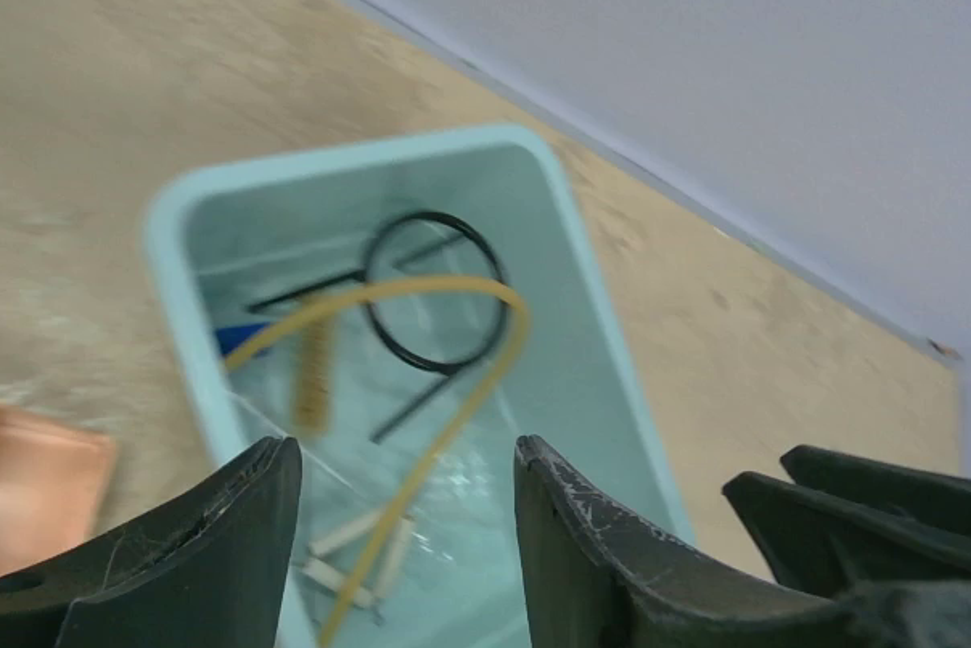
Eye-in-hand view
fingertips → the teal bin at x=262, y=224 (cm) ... 21.5
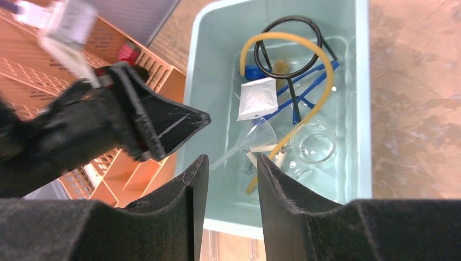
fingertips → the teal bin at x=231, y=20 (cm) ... 25.4
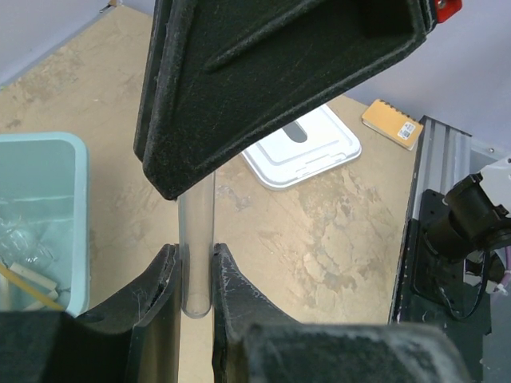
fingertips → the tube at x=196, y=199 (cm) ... 4.5
